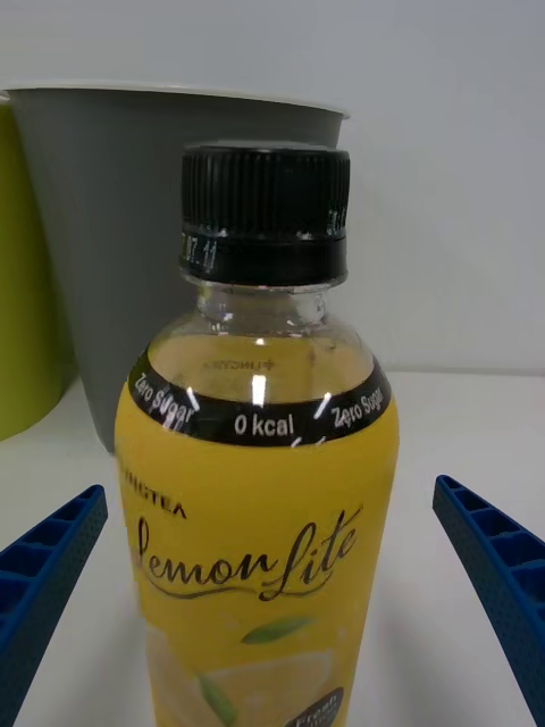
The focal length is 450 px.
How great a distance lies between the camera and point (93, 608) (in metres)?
0.215

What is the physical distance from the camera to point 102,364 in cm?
27.7

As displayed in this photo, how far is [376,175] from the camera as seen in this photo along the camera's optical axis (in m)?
0.384

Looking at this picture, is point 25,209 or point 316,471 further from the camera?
point 25,209

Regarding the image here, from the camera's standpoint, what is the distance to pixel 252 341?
0.078 meters

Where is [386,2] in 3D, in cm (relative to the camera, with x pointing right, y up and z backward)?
(8.8, 27.1, -32.8)

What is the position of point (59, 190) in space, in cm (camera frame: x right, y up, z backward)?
(-10.6, 9.0, -22.5)

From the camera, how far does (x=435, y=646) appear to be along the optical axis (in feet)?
0.670

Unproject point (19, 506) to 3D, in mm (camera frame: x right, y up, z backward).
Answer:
(-154, -86, -274)

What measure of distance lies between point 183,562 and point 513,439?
1.164ft

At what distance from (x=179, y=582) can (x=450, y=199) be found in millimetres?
403

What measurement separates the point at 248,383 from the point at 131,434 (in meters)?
0.024

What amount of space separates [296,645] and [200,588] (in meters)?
0.025

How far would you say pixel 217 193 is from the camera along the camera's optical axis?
0.223 ft

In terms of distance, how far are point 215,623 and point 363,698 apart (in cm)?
14.1

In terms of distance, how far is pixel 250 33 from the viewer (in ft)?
1.112

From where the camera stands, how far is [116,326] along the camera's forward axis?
25.6cm

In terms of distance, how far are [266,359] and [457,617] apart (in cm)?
21.0

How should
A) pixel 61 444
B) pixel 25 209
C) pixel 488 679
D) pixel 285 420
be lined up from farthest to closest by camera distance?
pixel 61 444 → pixel 25 209 → pixel 488 679 → pixel 285 420

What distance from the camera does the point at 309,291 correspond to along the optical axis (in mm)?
76

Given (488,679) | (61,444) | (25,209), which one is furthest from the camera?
(61,444)

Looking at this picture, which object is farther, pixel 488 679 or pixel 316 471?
pixel 488 679

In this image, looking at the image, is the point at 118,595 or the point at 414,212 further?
the point at 414,212
